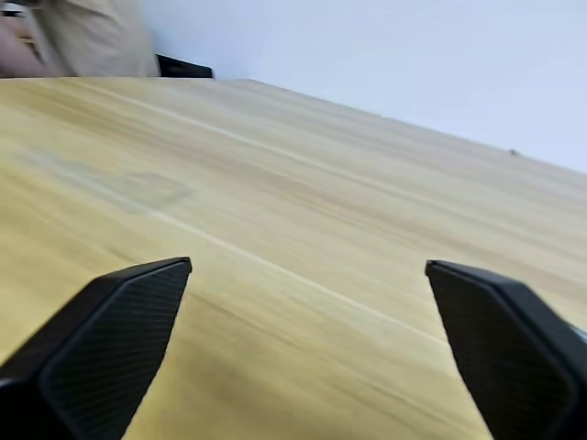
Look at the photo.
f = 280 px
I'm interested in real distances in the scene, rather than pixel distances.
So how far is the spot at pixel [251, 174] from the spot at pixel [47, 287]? Approx. 20 cm
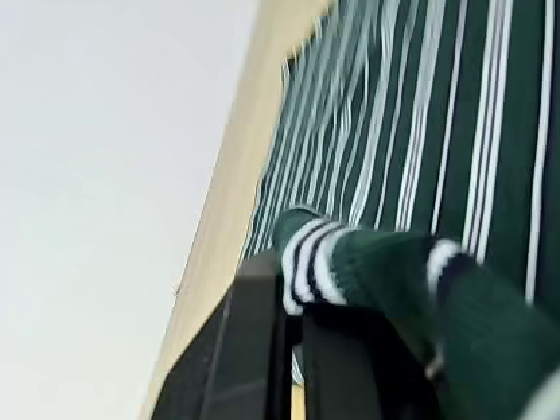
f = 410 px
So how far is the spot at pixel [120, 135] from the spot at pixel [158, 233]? Approx. 17 cm
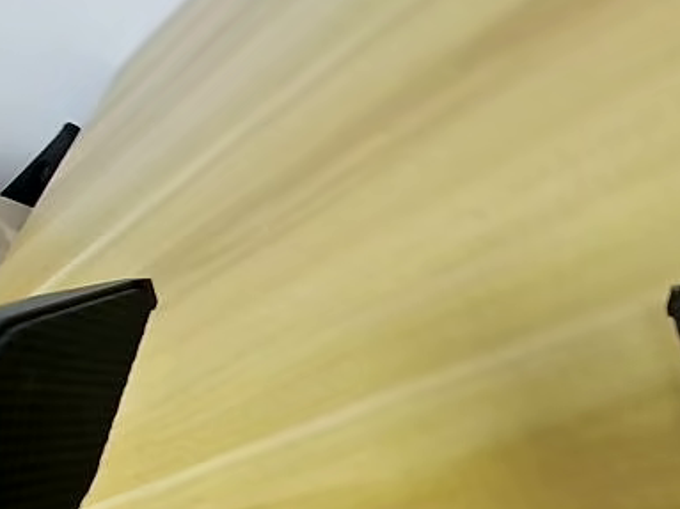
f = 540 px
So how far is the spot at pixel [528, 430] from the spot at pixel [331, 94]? Approx. 19 cm
